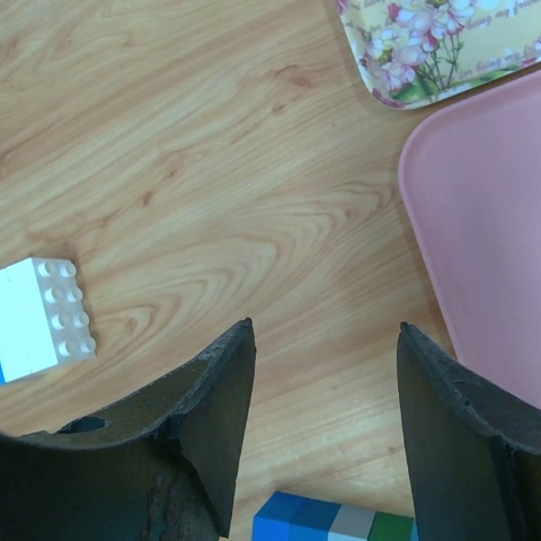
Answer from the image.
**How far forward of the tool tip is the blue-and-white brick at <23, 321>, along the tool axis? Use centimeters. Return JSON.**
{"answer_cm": 7}

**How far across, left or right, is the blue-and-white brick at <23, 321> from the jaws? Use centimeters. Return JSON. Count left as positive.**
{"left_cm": 17}

